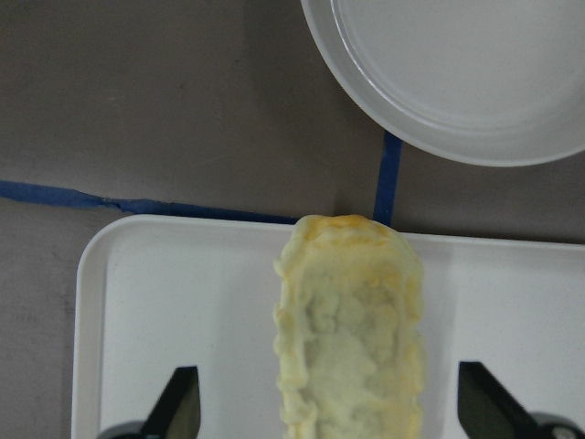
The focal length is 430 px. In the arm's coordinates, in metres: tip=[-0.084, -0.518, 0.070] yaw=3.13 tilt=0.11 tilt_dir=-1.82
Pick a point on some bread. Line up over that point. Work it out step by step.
Bread: pixel (352, 312)
Spot straight below the gripper: (320, 350)
Error right in the image ≈ 0.015 m
Error up in the image ≈ 0.017 m
Image right, in the arm's axes = (cos(yaw), sin(yaw)) = (cos(3.13), sin(3.13)) = (-1.000, 0.012)
Image up, in the arm's axes = (-sin(yaw), cos(yaw)) = (-0.012, -1.000)
Move = error right × image right + error up × image up = 0.015 × (-1.000, 0.012) + 0.017 × (-0.012, -1.000) = (-0.015, -0.017) m
Goal = tip + move = (-0.084, -0.518) + (-0.015, -0.017) = (-0.099, -0.535) m
Distance to move = √((-0.015)² + (-0.017)²) = 0.023 m
Lined up already (within 0.02 m)? 0.023 ≥ 0.02, so no
